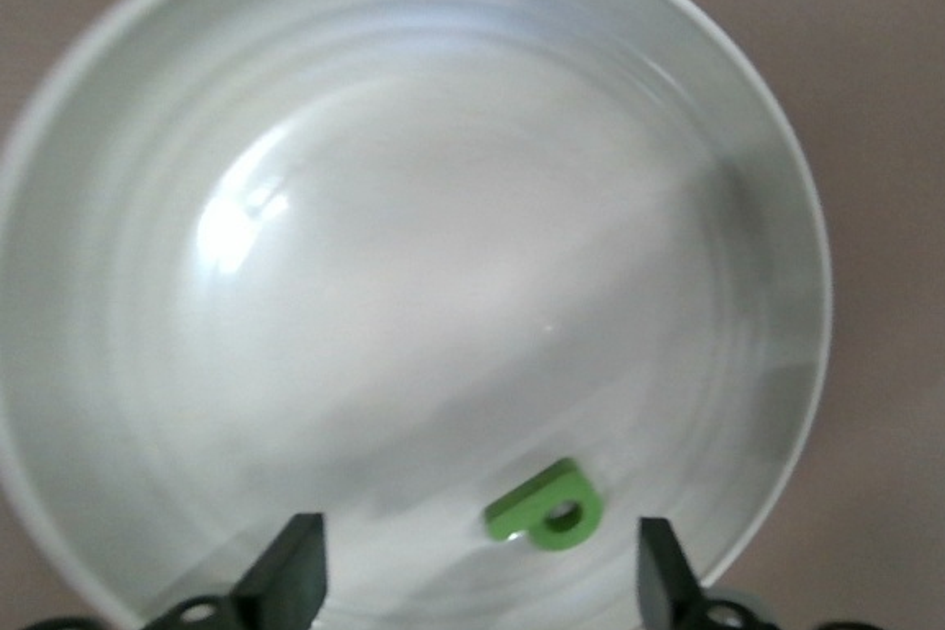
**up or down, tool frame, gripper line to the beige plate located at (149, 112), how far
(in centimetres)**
up 10.5cm

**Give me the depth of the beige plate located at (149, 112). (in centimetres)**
13.5cm

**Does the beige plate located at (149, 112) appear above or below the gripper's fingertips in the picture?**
above

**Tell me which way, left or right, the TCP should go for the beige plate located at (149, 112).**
left

